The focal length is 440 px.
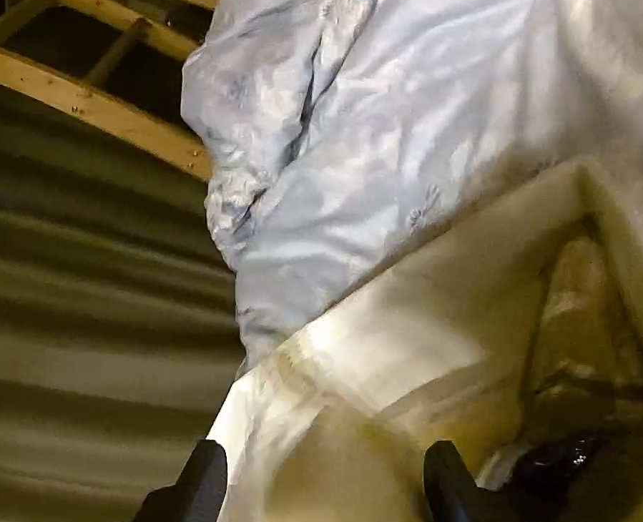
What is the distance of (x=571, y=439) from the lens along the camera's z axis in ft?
0.378

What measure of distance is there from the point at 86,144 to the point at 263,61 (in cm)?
136.6

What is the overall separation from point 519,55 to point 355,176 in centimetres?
20.0

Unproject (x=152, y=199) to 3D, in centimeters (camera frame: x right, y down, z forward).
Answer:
(-60.4, -23.9, 150.3)

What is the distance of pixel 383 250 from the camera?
37.9 centimetres

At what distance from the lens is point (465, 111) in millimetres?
298

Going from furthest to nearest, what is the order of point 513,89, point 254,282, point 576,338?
point 254,282 → point 513,89 → point 576,338

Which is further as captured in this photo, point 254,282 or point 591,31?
point 254,282

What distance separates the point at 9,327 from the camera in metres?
0.954

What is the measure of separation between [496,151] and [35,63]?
2.312 ft

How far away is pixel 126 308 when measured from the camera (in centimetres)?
117.9

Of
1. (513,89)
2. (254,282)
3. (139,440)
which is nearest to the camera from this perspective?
(513,89)

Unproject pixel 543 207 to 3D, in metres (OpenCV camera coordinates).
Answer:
(0.070, -0.019, 0.126)

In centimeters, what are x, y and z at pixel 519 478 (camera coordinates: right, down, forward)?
(6.2, 6.5, 11.3)

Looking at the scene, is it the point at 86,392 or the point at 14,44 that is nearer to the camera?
the point at 14,44

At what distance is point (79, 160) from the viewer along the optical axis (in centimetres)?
141.9

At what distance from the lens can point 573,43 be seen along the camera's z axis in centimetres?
19.7

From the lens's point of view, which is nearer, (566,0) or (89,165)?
(566,0)

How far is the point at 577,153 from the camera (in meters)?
0.212

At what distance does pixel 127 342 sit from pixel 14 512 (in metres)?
0.560

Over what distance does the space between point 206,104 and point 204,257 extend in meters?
0.995

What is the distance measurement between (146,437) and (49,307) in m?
0.458

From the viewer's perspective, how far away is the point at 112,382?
102.7cm
